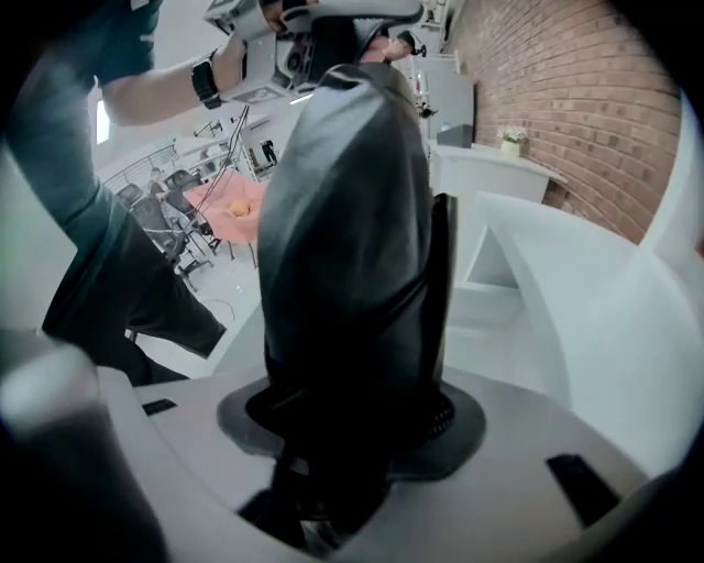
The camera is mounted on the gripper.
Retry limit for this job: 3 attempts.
Question: What depth would a depth sensor at the camera report for the spot near (348, 242), in cm? Digits only.
Answer: 6.6

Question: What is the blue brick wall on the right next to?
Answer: The brick wall is reddish-brown, not blue; it's beside a white counter.

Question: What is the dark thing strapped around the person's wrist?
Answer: It is a black wristwatch or smart band.

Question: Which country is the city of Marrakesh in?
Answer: Marrakesh is in Morocco.

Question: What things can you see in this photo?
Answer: There is a large shiny black object, a person wearing a wristband, a brick wall, white counters, office chairs, a pinkish-orange covered table and a small potted plant.

Question: Distance from point (404, 239) to point (387, 192), in cm? Digits only.
Answer: 2.1

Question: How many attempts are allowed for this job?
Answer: Up to 3 attempts are allowed.

